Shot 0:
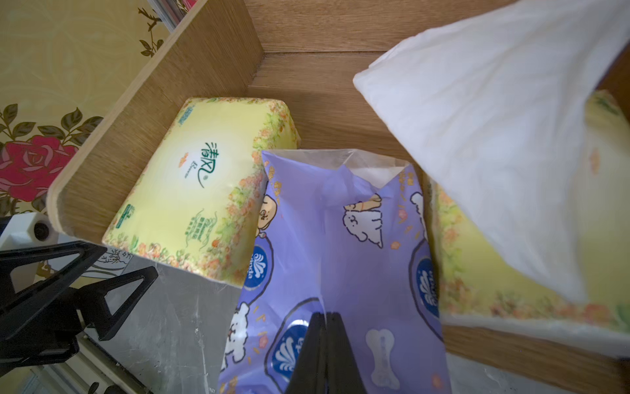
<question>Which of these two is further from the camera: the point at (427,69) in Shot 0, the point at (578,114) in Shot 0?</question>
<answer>The point at (427,69) in Shot 0 is farther.</answer>
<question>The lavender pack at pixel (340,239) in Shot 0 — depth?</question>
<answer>Close to 11 centimetres.</answer>
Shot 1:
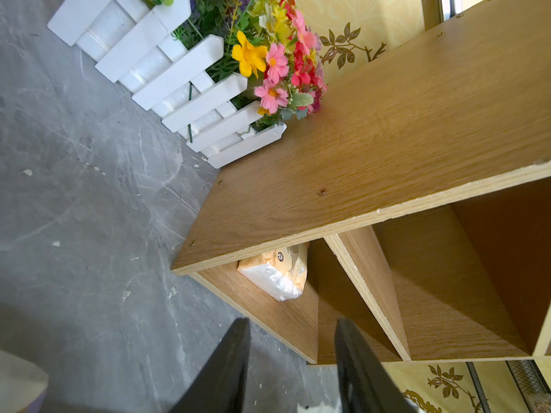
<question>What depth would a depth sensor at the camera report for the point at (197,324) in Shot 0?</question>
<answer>47 centimetres, roughly.</answer>
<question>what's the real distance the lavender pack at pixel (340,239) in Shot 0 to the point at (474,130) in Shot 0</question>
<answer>Just about 7 centimetres.</answer>
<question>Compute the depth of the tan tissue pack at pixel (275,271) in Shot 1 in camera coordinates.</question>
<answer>Around 28 centimetres.</answer>
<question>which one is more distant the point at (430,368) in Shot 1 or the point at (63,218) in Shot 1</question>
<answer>The point at (430,368) in Shot 1 sits farther back.</answer>
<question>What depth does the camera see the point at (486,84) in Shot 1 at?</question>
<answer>I'd say 17 centimetres.</answer>
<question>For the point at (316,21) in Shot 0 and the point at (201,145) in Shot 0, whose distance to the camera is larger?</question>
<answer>I think the point at (316,21) in Shot 0.</answer>
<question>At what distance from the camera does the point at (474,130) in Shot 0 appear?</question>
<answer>Looks like 9 centimetres.</answer>
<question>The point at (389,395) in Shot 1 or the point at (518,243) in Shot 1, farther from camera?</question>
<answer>The point at (518,243) in Shot 1 is further.</answer>
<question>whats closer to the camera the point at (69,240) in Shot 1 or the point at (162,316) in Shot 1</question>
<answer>The point at (69,240) in Shot 1 is closest.</answer>
